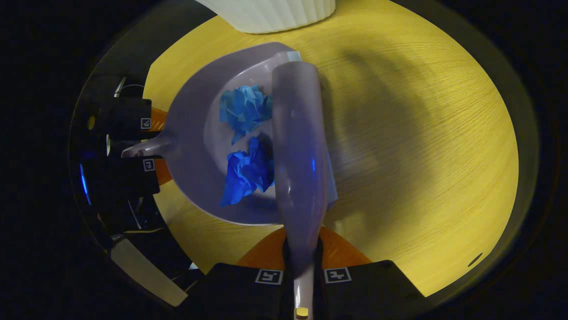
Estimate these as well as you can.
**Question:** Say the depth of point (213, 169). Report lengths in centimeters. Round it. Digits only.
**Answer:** 20

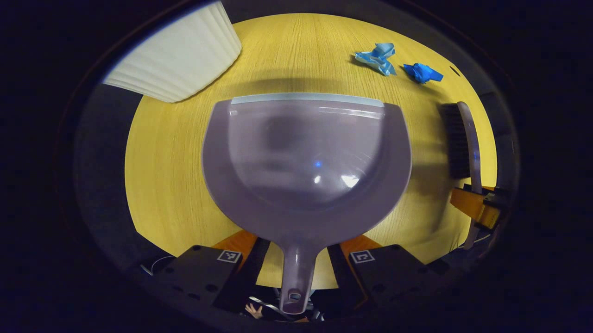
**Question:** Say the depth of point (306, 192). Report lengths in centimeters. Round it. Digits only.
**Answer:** 14

